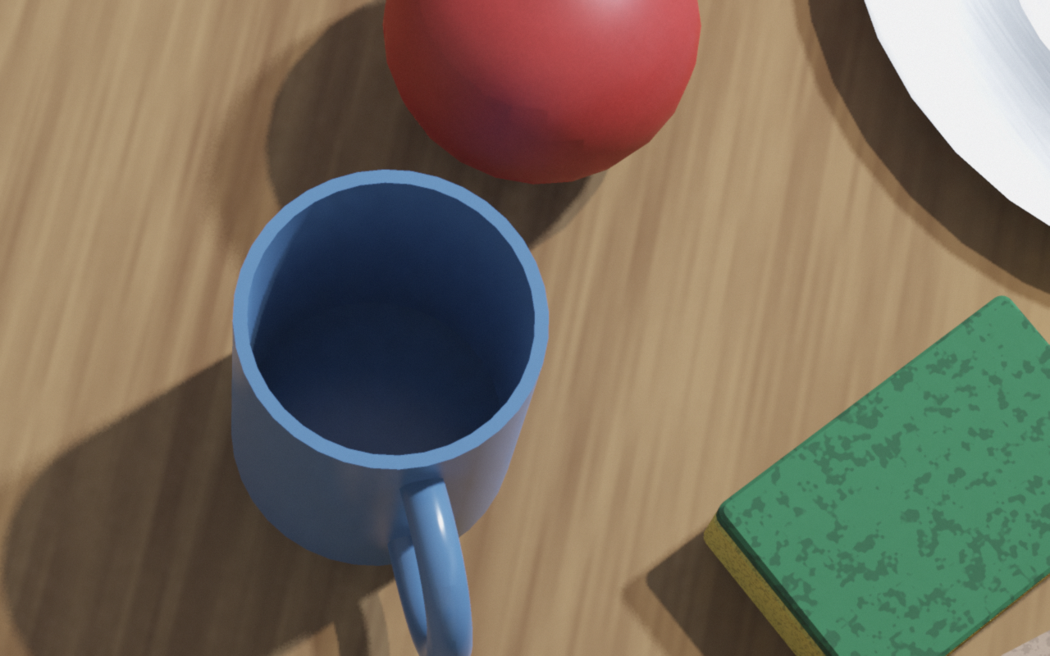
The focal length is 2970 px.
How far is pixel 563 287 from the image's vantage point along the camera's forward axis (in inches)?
28.57

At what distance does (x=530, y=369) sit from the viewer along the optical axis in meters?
0.630

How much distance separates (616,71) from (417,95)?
4.8cm

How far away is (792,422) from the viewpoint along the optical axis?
0.720 meters

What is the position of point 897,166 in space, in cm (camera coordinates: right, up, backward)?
(9.3, 4.0, -74.5)

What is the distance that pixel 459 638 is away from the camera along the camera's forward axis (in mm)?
633

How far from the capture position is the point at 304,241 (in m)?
0.657

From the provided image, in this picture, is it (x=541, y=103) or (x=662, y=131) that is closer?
(x=541, y=103)

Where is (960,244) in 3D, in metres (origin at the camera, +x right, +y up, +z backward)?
(0.108, 0.021, -0.739)

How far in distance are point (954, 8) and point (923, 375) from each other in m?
0.104

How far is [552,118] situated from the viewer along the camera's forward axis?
68.1cm

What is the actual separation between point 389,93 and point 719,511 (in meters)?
0.138

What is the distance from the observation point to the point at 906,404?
2.286ft

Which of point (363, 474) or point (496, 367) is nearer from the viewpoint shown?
point (363, 474)

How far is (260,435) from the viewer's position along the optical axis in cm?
64.4

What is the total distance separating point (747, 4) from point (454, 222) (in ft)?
0.450

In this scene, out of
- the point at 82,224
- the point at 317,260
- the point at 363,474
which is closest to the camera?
the point at 363,474
